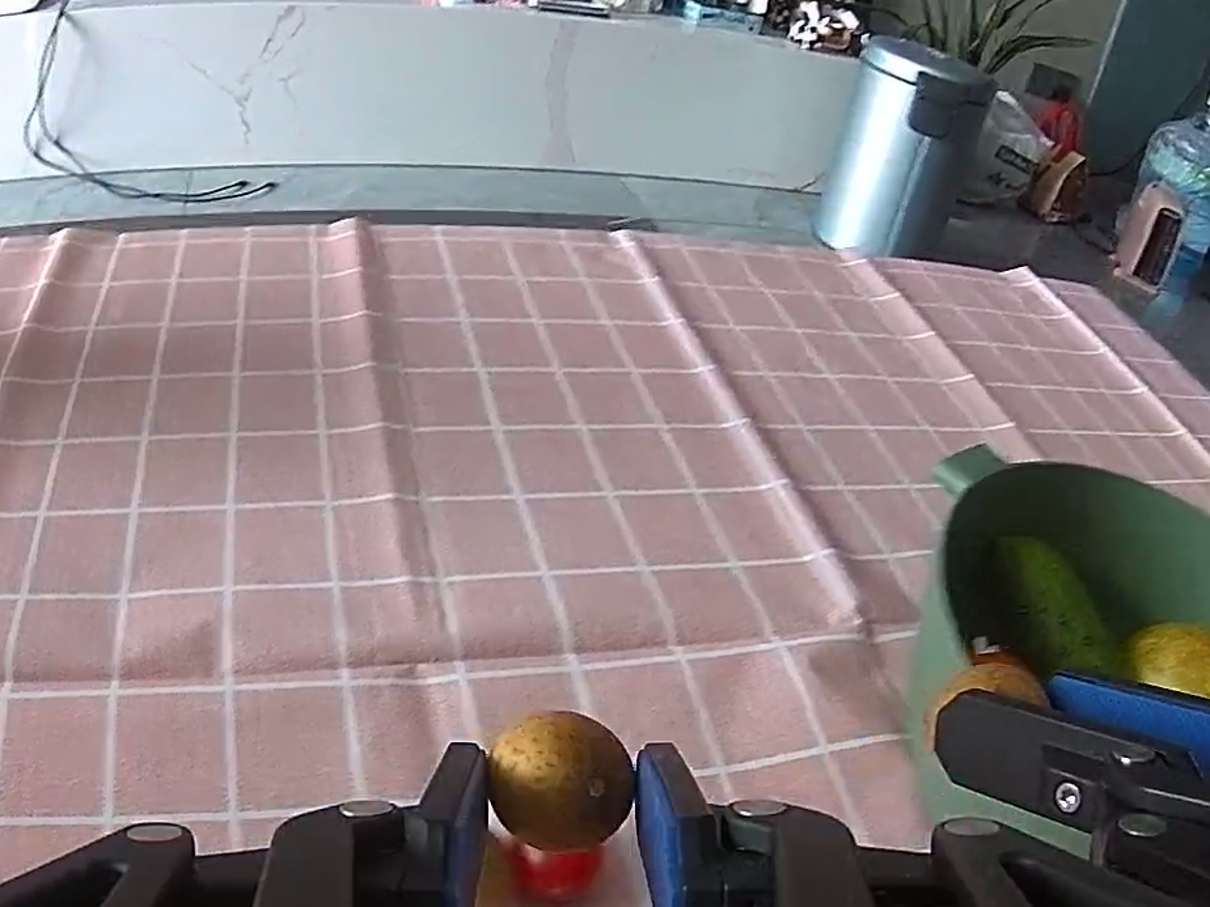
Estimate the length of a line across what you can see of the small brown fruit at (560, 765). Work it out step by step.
Actual span ≈ 2.2 cm
Edges: (560, 712), (560, 850)
Apparent span = 850 − 712 = 138 px
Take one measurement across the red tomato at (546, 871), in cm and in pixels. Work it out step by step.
Actual span ≈ 2.5 cm
Edges: (509, 868), (598, 876)
Apparent span = √((598 − 509)² + (876 − 868)²) = 89 px
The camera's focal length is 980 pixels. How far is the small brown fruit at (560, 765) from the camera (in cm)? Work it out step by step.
Depth = focal length × actual span ÷ apparent span = 980 × 2.2 ÷ 138 = 15.6 cm
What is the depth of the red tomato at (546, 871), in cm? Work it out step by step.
Depth = focal length × actual span ÷ apparent span = 980 × 2.5 ÷ 89 = 27.5 cm
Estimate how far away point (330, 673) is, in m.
0.318
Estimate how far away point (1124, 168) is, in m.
2.361
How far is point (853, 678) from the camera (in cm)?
35.2
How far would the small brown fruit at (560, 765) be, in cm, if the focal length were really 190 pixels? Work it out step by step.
Depth = focal length × actual span ÷ apparent span = 190 × 2.2 ÷ 138 = 3.0 cm
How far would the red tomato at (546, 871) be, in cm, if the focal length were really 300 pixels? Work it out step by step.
Depth = focal length × actual span ÷ apparent span = 300 × 2.5 ÷ 89 = 8.4 cm
